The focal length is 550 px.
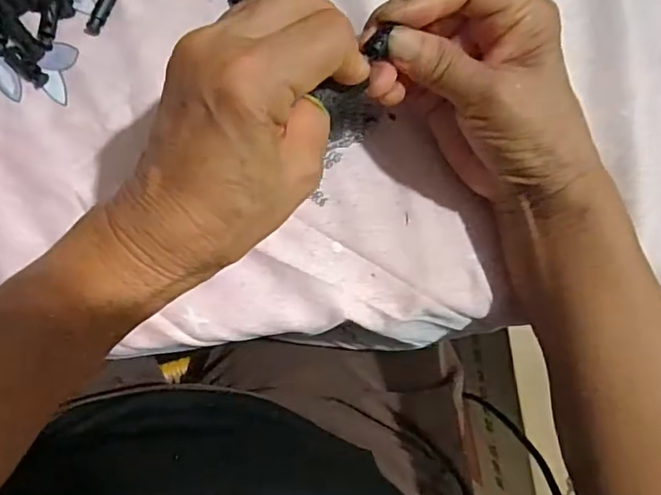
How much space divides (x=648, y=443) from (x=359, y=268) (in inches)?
6.44

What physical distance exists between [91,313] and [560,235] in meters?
0.22

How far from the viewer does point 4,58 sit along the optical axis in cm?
29.3

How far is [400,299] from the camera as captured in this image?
0.32 metres

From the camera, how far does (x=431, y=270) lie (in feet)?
1.07

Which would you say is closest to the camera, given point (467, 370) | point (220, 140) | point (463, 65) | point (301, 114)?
point (220, 140)

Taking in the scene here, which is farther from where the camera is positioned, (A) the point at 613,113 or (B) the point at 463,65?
(A) the point at 613,113

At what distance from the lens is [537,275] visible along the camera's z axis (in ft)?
1.00

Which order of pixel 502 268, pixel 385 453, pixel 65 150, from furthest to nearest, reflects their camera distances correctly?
1. pixel 385 453
2. pixel 502 268
3. pixel 65 150

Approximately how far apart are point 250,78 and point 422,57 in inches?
4.14

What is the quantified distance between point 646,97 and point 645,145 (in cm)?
2.9

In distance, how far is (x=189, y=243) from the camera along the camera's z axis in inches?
8.26

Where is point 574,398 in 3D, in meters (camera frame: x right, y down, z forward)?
(0.127, 0.080, 0.306)

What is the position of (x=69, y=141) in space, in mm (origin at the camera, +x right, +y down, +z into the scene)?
(-147, -60, 299)

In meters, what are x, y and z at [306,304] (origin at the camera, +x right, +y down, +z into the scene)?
(-0.014, 0.033, 0.313)

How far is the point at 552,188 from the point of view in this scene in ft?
0.92

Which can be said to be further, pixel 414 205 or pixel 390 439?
pixel 390 439

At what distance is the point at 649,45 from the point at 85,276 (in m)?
0.34

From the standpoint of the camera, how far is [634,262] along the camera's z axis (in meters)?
0.29

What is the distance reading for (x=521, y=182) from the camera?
0.939 feet

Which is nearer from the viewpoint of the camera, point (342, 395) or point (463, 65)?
point (463, 65)

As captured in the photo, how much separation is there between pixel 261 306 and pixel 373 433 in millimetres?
169

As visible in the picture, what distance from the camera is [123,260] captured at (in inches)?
8.30
